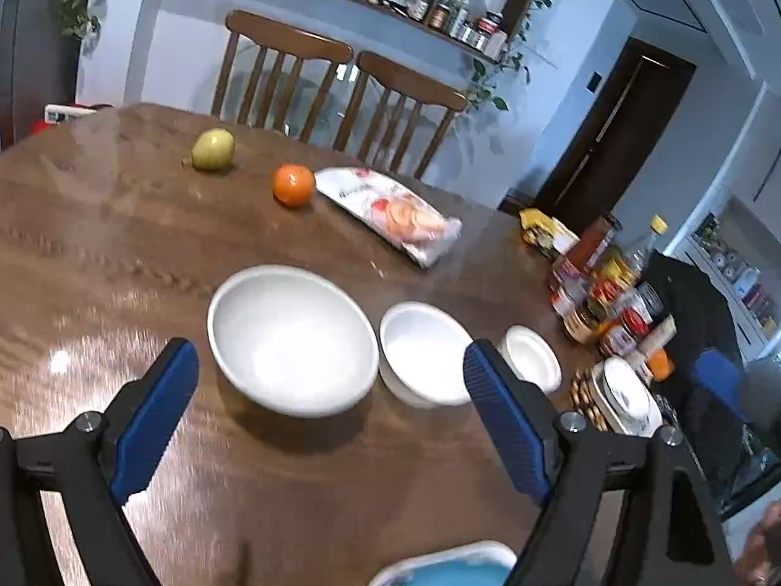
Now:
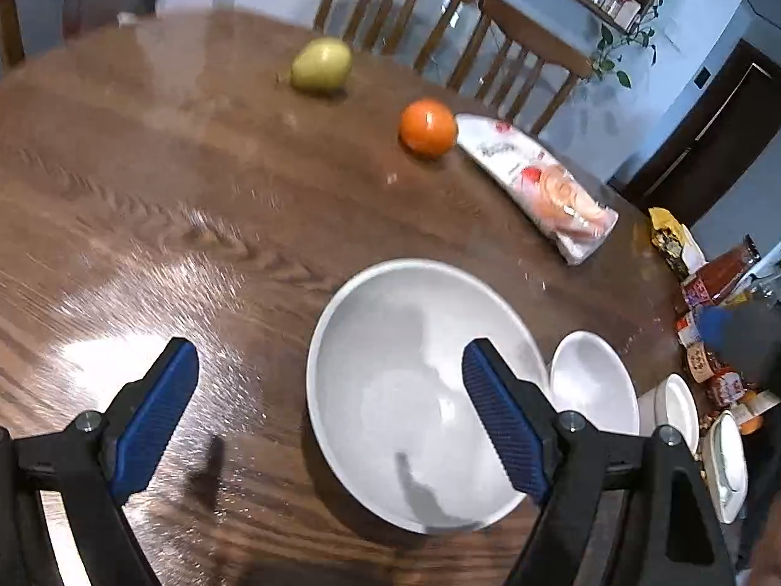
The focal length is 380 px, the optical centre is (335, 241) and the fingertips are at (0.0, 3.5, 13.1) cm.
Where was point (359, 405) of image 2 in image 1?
[250, 359]
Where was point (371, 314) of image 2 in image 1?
[247, 304]
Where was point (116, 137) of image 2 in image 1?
[70, 213]
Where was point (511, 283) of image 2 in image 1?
[364, 285]
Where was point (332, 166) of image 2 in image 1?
[227, 221]
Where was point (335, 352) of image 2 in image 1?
[226, 325]
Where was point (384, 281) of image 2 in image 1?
[251, 282]
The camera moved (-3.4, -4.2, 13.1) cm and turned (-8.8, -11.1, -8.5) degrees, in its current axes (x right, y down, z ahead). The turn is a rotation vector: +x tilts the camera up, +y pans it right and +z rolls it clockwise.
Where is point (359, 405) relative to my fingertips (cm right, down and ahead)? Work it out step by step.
In image 1: (250, 359)
Lens distortion: small
Without the rotation = (250, 359) rotated by (8.8, 11.1, 8.5) degrees = (315, 288)
Shift in y = 288 - 405 = -117 px
Pixels from centre = 288 - 241 = 47 px
Depth = (focal length × move down - pixels from centre × move ahead) / shift = (380 × (-4.2) - 47 × 13.1) / (-117) = (-1596 - 615.7) / (-117) = -2211.7 / (-117) = 18.9 cm
Right of the camera ≈ 1.2 cm
Down from the camera ≈ 8.8 cm
Offset = (right, down, depth) - fingertips = (1.2, 8.8, 18.9) - (0.0, 3.5, 13.1) = (1.2, 5.3, 5.8) cm
Between the fingers? no
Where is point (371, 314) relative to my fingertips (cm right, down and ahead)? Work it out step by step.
In image 1: (247, 304)
Lens distortion: small
Without the rotation = (247, 304) rotated by (8.8, 11.1, 8.5) degrees = (319, 236)
Shift in y = 236 - 314 = -78 px
Pixels from centre = 236 - 241 = -5 px
Depth = (focal length × move down - pixels from centre × move ahead) / shift = (380 × (-4.2) - (-5) × 13.1) / (-78) = (-1596 - (-65.5)) / (-78) = -1530.5 / (-78) = 19.6 cm
Right of the camera = (x - centre x) × depth / focal length = (371 - 335) × 19.6 / 380 = 1.9 cm
Down from the camera = (y - centre y) × depth / focal length = (314 - 241) × 19.6 / 380 = 3.8 cm
Offset = (right, down, depth) - fingertips = (1.9, 3.8, 19.6) - (0.0, 3.5, 13.1) = (1.9, 0.3, 6.5) cm
Between the fingers? no
